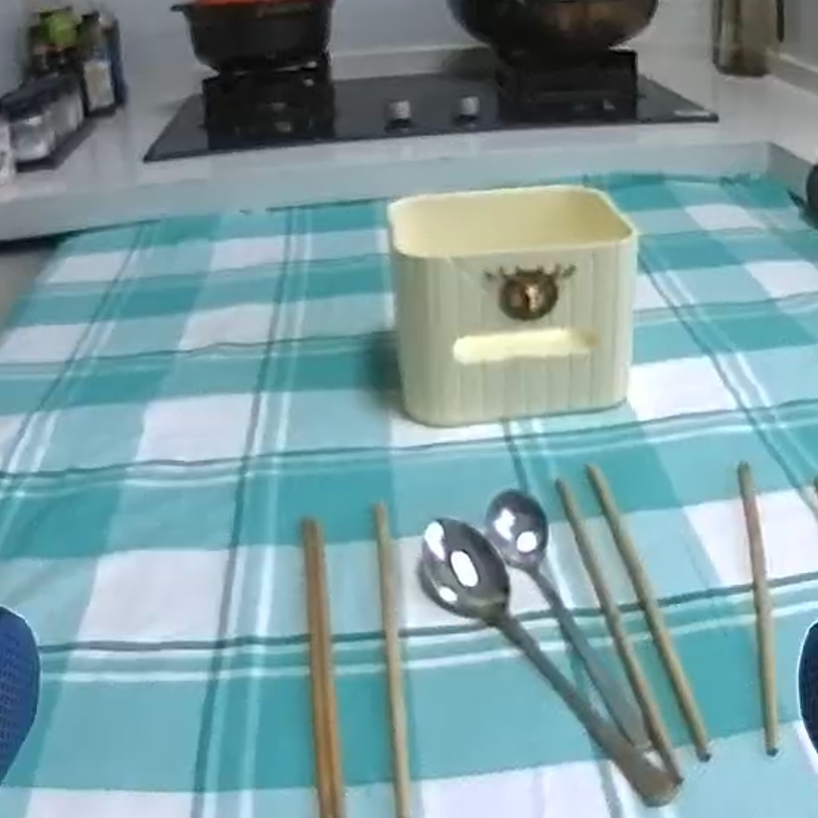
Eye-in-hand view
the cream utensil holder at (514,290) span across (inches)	6
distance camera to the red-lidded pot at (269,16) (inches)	46
